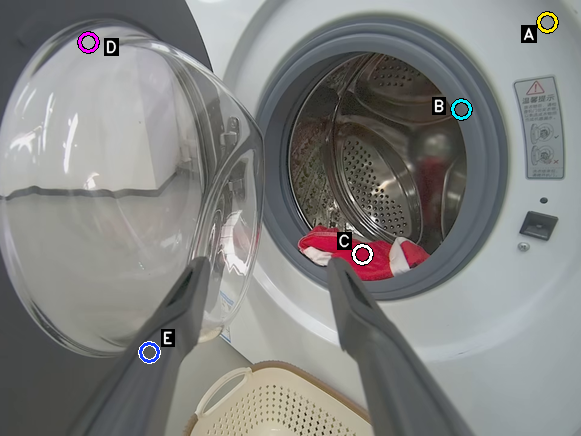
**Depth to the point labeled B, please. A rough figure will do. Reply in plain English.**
Its depth is about 273 millimeters.

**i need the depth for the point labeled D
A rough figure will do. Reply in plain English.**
Close to 167 millimeters.

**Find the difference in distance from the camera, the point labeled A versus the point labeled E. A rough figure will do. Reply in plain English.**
Just about 154 millimeters.

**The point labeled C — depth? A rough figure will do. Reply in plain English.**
I'd estimate 443 millimeters.

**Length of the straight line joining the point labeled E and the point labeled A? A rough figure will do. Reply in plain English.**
I get 313 millimeters.

